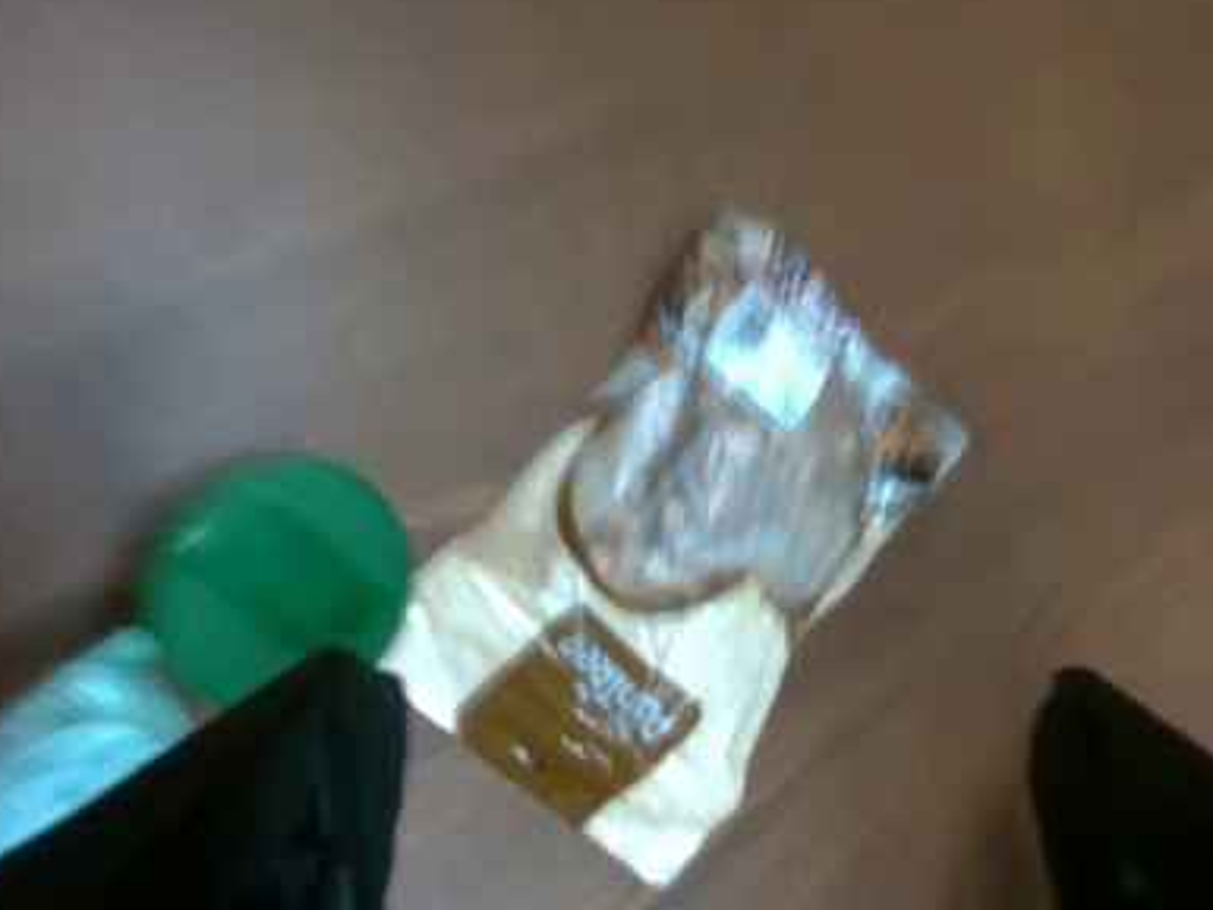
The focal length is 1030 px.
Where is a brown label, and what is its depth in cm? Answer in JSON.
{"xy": [578, 719], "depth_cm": 36.5}
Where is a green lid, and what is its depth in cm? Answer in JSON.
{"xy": [278, 565], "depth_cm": 26.0}
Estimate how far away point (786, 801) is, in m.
0.429
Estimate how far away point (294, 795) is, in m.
0.078
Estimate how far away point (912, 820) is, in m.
0.461
